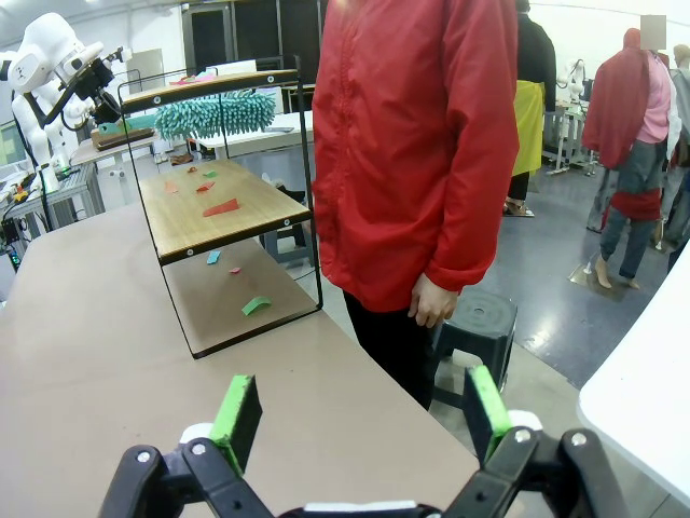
distance camera to pixel (x=445, y=217) ... 56.1 cm
depth separation pixel (x=389, y=28) to pixel (x=603, y=209) ... 195.3 cm
pixel (x=603, y=209) to the shelf at pixel (x=215, y=199) dist ... 287.2 cm
line length pixel (x=87, y=23) to pixel (x=445, y=217) ... 668.2 cm
depth to the shelf at pixel (x=215, y=199) ... 57.2 cm
